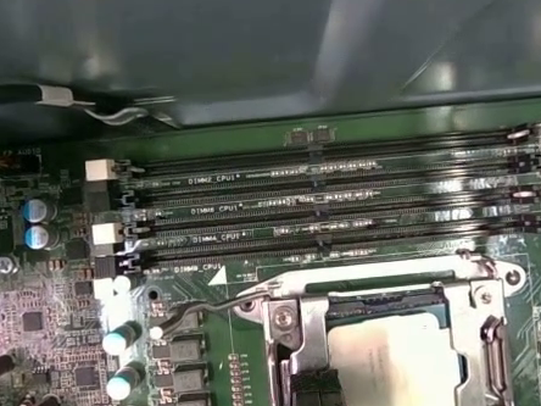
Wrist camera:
Tell me the distance between the camera and the cpu cover at (494, 356). (Unit: millimetres)
=> 161 millimeters
Measured from the camera, is the spot at (95, 12) farther than the spot at (215, 389)? True or false?
=> false
what depth is the spot at (210, 187) at
(Unit: millimetres)
=> 168 millimeters
does the spot at (486, 89) sit further than 80 millimeters away from the lens
True or false?
=> true
From where this photo was taken, how far away is the spot at (140, 404) in millimetres?
=> 169 millimeters
If you stretched a string from the spot at (442, 345) straight to the cpu cover at (494, 356), how long would it be in millimetres?
=> 19 millimeters
What is the true 3D distance from the spot at (210, 187) to the spot at (37, 24) in millimetres?
=> 87 millimeters
Is the camera more than 38 millimeters away from the spot at (37, 24)? True or false?
=> true
